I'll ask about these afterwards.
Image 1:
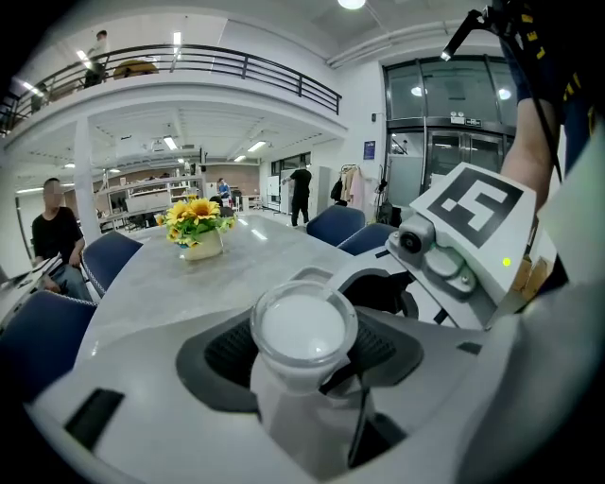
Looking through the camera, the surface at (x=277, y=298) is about 8.3 centimeters away.
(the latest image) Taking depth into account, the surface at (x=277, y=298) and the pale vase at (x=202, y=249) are 38.5 centimeters apart.
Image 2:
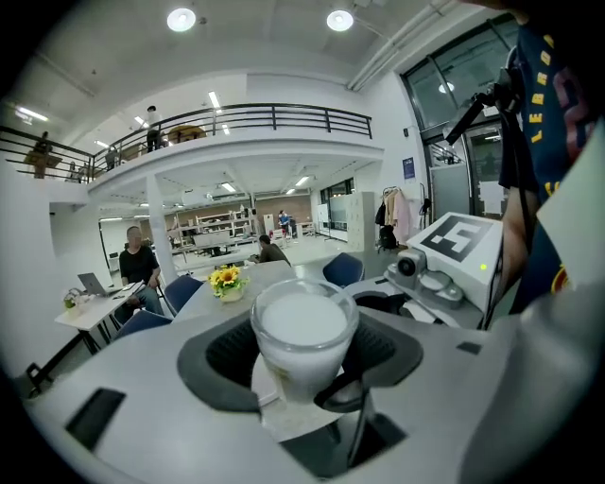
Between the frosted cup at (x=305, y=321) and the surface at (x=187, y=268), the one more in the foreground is the frosted cup at (x=305, y=321).
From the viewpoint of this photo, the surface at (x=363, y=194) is 372.3 centimeters away.
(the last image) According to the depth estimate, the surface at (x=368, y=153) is 309.9 centimeters from the camera.
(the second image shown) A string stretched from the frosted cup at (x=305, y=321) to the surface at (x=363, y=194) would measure 423.9 centimeters.
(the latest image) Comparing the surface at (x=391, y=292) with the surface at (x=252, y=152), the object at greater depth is the surface at (x=252, y=152).
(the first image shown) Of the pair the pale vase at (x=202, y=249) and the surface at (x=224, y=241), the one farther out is the surface at (x=224, y=241).
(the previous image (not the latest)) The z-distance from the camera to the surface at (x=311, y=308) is 8.0 centimeters.
